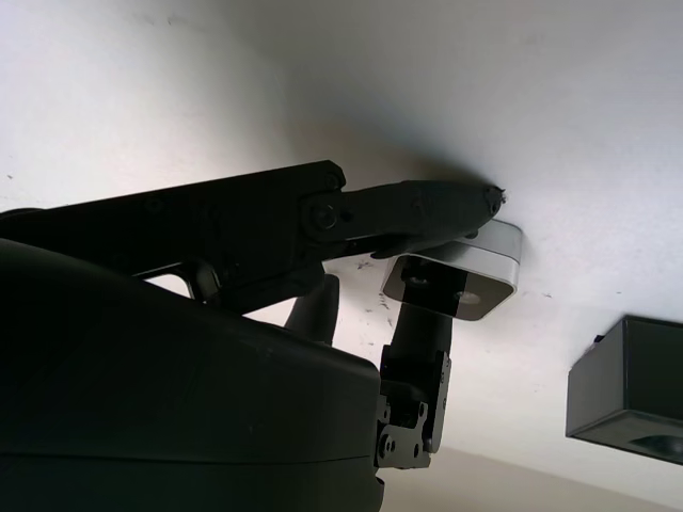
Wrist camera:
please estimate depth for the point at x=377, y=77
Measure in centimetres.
about 10.9 centimeters

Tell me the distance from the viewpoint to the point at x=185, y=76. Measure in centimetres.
about 12.6 centimeters

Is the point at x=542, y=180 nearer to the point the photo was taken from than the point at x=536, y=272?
yes

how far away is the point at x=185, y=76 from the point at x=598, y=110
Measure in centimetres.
about 11.4 centimeters

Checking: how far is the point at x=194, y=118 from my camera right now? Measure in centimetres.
about 14.0 centimeters

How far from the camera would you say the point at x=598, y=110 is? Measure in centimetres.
about 10.0 centimeters

